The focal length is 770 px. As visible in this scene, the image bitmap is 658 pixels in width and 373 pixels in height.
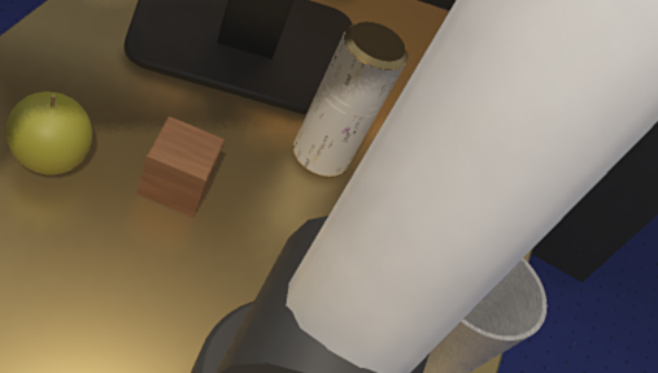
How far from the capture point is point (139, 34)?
70.2cm

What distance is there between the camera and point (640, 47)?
24.2 cm

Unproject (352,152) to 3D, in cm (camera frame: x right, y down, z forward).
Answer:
(1.9, -2.9, 66.4)

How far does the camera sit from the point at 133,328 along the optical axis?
0.521m

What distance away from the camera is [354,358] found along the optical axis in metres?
0.388

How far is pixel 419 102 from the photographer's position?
0.303 metres

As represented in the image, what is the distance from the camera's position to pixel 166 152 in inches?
22.46

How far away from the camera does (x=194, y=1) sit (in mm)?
760

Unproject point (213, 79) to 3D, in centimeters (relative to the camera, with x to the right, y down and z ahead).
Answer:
(-10.5, -9.7, 69.7)

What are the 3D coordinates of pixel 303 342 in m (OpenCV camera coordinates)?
(-0.013, 0.081, 0.395)

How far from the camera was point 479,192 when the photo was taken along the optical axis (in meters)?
0.296

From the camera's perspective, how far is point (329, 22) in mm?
814
